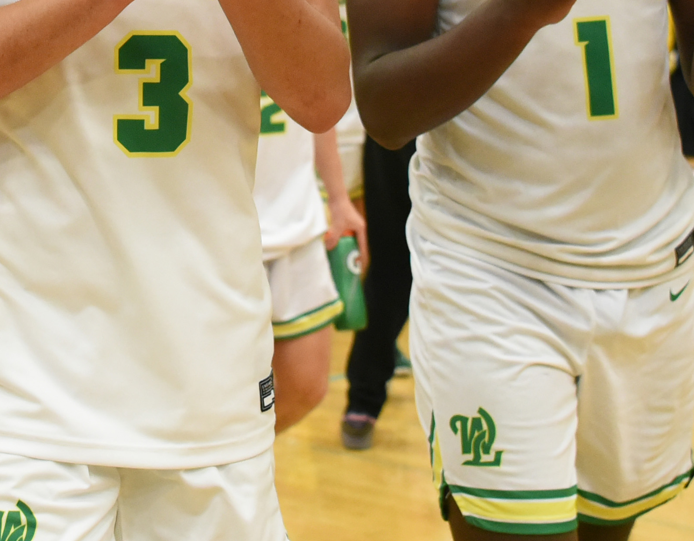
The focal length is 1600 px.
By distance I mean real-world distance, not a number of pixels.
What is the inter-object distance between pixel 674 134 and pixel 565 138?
0.28m

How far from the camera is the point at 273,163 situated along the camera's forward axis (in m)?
4.58

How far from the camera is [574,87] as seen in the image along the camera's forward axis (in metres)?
2.68

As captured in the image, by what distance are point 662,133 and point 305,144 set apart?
1971mm

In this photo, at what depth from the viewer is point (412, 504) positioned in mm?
5449

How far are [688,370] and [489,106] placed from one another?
579 millimetres

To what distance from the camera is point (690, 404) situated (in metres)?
2.81

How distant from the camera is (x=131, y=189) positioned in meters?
2.29

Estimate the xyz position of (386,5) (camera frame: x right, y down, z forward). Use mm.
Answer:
(64, -441, 2649)

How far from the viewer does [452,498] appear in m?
2.62

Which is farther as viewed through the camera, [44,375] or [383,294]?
[383,294]

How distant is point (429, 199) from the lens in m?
2.78

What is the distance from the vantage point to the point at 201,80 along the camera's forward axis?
2.34 meters

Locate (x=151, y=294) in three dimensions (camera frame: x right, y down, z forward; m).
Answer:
(-0.27, 0.03, 2.29)

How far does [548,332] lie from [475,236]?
0.20 metres

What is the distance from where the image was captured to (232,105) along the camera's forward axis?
2.38 metres

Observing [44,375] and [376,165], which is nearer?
[44,375]

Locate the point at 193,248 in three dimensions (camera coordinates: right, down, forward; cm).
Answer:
(-22, -3, 233)

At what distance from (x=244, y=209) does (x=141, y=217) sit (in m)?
0.18

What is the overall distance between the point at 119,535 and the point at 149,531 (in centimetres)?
5

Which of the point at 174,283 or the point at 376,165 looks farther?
the point at 376,165
